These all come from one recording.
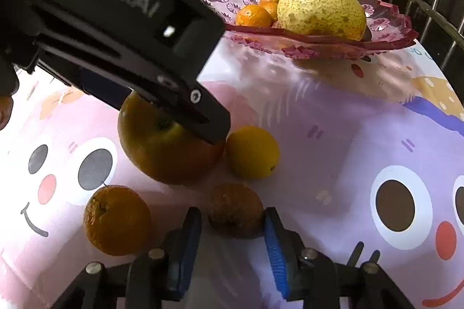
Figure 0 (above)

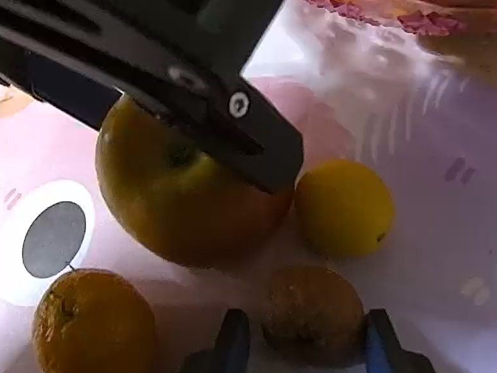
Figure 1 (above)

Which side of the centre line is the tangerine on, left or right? left
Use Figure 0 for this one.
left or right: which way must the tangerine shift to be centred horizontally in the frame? right
